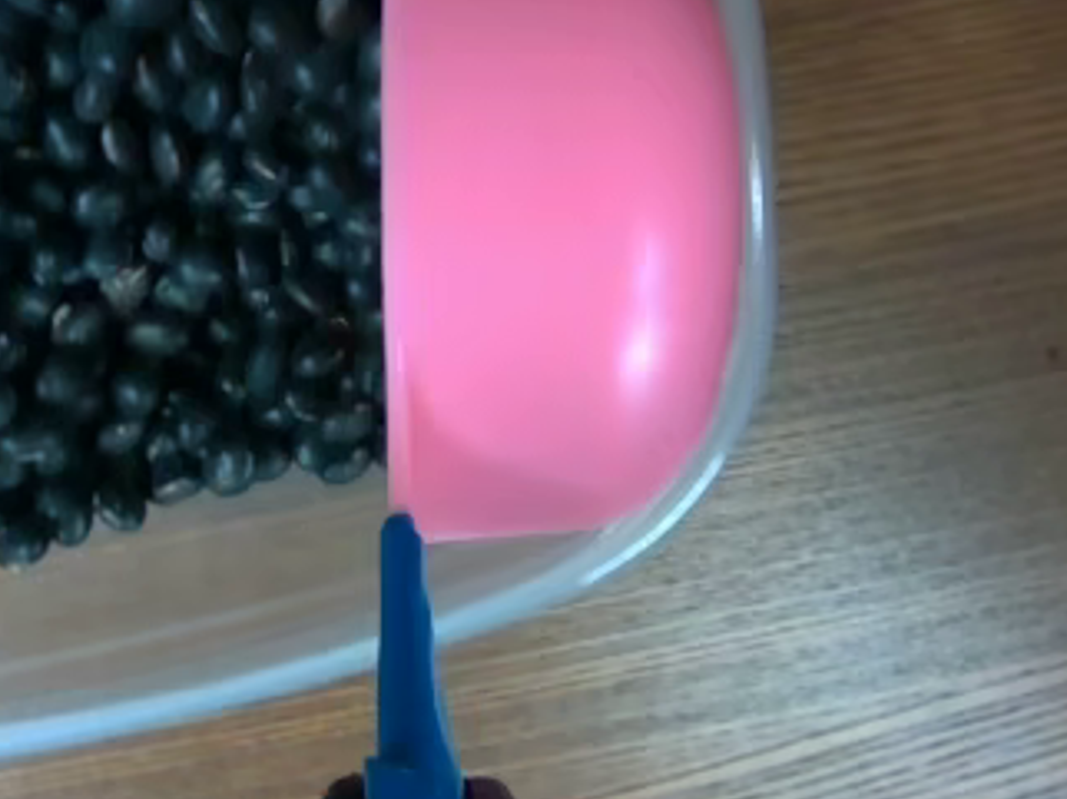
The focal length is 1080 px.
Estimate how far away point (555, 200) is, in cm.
11.3
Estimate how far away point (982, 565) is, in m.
0.259
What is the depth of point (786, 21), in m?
0.206
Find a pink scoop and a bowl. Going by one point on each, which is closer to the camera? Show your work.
Pink scoop: pixel (561, 174), depth ≈ 11.3 cm
Bowl: pixel (203, 618), depth ≈ 22.4 cm
Comparison: 11.3 < 22.4
Closer to the camera: pink scoop
